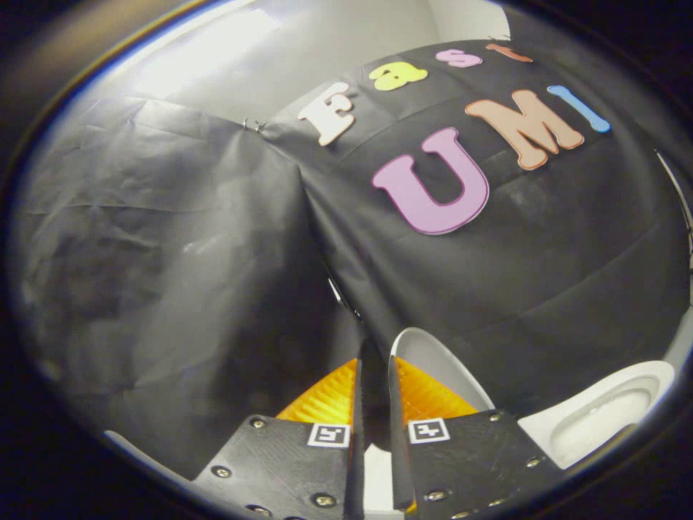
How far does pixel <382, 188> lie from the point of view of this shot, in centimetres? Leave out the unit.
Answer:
72.7
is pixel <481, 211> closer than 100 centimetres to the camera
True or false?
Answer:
True
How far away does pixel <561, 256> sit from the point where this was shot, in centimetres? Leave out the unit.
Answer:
45.1
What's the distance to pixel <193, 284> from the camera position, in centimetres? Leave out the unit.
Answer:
37.7
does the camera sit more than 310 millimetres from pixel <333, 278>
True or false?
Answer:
True
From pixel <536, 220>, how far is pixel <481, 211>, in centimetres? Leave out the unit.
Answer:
17.1
